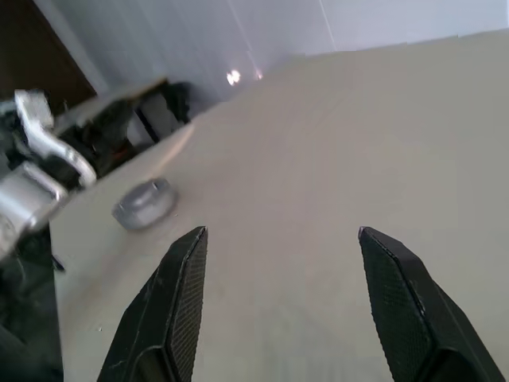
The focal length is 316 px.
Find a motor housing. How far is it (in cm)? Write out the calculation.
Position in the image: (144, 204)
Endpoints: (119, 222), (171, 186)
Size in pixels = sqrt((171 - 119)**2 + (222 - 186)**2) = 63 px
Actual size ~ 9.2 cm
Distance = focal length * actual size / size in pixels = 316 * 9.2 / 63 = 46.1 cm
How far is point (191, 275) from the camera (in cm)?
8.4
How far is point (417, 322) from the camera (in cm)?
6.8
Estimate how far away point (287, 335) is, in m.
0.225
